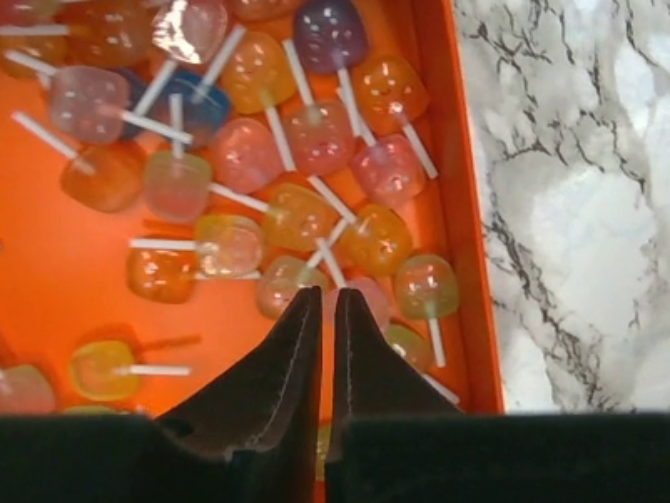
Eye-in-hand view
### Distance of the point at (503, 72) from the lens? (Unit: m) Number only.
0.201

### I need the actual distance from the point at (503, 72) to the point at (81, 198), not the on-screen one. (Unit: m) Number only.
0.136

### What's the z-distance of the point at (578, 343) from the camera? (Unit: m) Number only.
0.237

